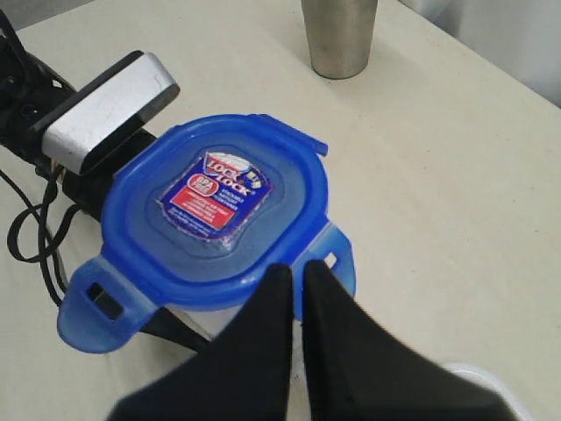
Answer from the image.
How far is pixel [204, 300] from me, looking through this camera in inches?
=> 5 inches
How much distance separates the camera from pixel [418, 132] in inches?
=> 15 inches
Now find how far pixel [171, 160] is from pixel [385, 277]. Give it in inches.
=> 8 inches
